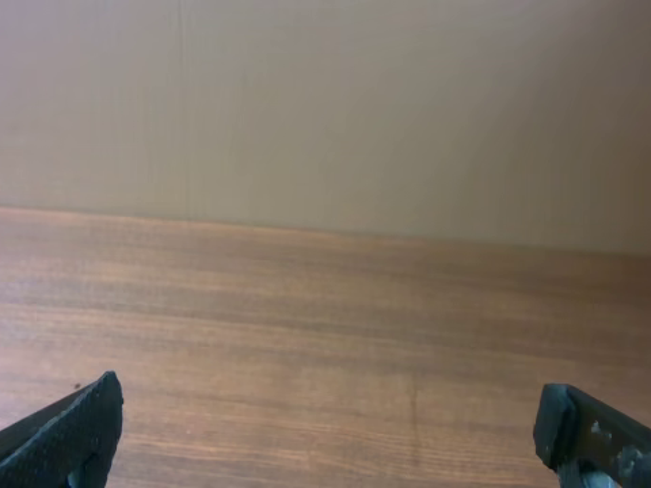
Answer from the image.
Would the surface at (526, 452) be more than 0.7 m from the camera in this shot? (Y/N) N
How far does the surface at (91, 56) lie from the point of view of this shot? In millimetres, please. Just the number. 557
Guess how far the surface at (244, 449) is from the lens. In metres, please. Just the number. 0.30
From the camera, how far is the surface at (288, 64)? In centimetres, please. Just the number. 55
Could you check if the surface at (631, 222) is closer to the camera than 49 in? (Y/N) Y
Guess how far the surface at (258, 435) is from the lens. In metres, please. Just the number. 0.31
